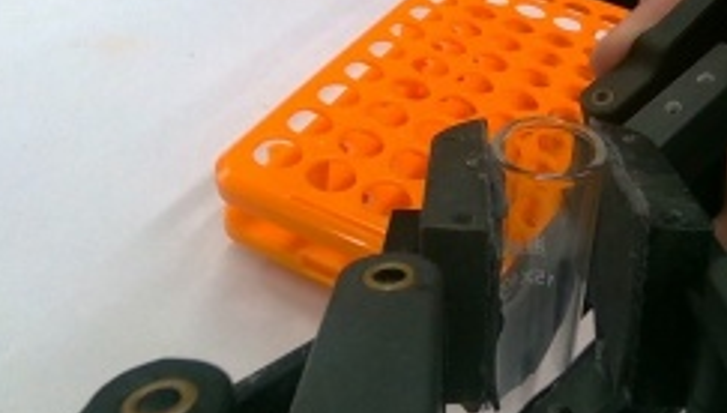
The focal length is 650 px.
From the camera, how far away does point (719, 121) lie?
12.5 centimetres

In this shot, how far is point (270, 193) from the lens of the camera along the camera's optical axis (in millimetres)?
233

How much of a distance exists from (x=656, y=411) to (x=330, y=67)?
229 millimetres

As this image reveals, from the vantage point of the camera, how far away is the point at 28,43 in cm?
36.7

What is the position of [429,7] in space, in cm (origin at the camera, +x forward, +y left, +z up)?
(33.8, -3.5, 10.5)

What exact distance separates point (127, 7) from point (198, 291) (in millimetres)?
219

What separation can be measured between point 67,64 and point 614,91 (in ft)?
1.003

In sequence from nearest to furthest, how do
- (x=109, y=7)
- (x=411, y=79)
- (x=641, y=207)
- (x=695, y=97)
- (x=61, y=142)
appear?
1. (x=641, y=207)
2. (x=695, y=97)
3. (x=411, y=79)
4. (x=61, y=142)
5. (x=109, y=7)

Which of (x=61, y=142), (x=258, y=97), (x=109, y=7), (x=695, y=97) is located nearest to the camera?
(x=695, y=97)

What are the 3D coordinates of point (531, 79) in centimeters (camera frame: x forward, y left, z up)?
(30.5, -8.2, 6.2)

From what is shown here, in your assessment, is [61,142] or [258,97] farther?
[258,97]

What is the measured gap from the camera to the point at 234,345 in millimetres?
244

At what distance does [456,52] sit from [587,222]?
0.796 ft

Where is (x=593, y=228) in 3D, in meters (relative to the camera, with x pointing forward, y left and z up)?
(0.089, -0.033, -0.003)

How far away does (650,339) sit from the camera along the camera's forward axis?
7.8 cm

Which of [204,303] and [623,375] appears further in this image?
[204,303]

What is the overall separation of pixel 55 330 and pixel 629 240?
219 millimetres

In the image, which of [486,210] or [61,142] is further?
[61,142]

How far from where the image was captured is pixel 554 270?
3.48 inches

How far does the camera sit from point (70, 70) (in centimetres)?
35.3

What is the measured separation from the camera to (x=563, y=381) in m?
0.088

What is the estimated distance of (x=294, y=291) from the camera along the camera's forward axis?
0.860 ft
